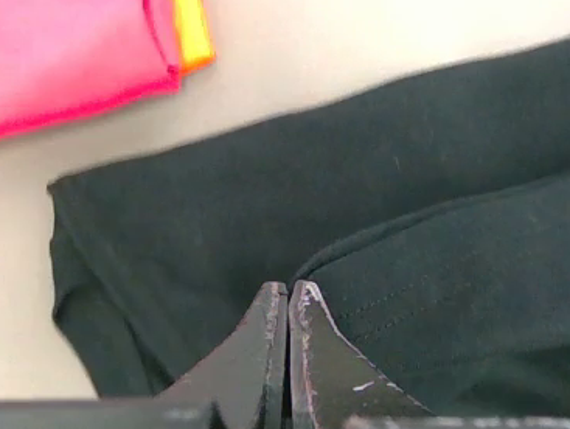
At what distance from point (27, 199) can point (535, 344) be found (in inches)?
8.83

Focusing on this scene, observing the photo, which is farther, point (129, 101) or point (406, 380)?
point (129, 101)

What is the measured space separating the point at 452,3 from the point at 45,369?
234 mm

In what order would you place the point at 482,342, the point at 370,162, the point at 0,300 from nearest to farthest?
the point at 482,342 → the point at 370,162 → the point at 0,300

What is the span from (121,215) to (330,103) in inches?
3.90

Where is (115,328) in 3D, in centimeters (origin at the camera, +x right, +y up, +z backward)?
(-7.0, -4.7, -25.2)

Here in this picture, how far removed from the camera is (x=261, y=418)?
72mm

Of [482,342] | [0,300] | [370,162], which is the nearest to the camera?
[482,342]

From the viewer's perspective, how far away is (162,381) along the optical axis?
242 mm

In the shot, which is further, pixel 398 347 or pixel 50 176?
pixel 50 176

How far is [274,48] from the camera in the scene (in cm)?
26.8

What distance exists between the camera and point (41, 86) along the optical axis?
0.242 metres

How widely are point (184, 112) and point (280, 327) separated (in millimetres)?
175

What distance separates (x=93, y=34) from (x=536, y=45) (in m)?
0.176

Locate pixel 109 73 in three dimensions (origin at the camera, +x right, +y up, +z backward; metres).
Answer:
(-0.070, 0.056, -0.241)

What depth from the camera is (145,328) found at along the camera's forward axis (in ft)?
0.809

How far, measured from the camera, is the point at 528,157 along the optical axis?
9.14 inches

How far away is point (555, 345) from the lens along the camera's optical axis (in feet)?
0.707

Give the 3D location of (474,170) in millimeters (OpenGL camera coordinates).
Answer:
(73, 17, -235)

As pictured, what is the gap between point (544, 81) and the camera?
0.236 metres

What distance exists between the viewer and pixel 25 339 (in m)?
0.266

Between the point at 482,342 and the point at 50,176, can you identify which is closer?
the point at 482,342

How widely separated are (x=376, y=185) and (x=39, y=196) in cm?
15.4
